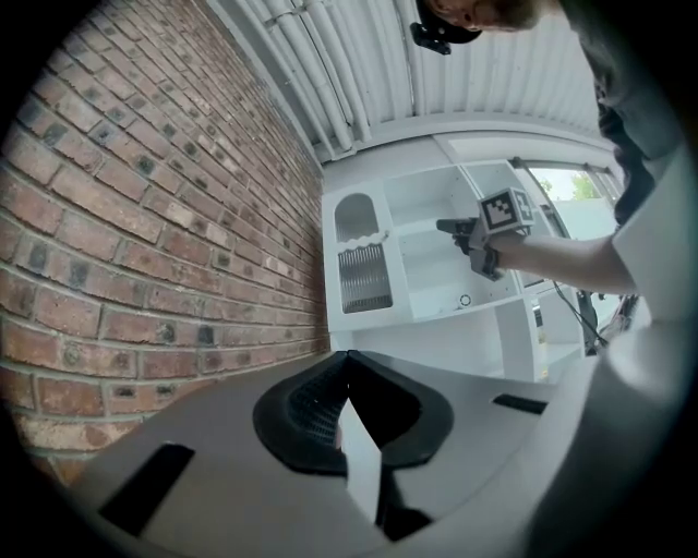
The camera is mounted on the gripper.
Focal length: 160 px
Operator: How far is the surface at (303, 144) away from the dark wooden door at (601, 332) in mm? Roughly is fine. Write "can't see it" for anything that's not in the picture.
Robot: can't see it
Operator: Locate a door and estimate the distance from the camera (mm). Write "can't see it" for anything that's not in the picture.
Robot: (363, 268), 686 mm
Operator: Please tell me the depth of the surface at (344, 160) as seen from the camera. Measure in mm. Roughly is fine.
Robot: 1299 mm
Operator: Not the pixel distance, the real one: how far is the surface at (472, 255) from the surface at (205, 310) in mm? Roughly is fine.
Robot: 560 mm
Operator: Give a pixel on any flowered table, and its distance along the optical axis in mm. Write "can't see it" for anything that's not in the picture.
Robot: can't see it
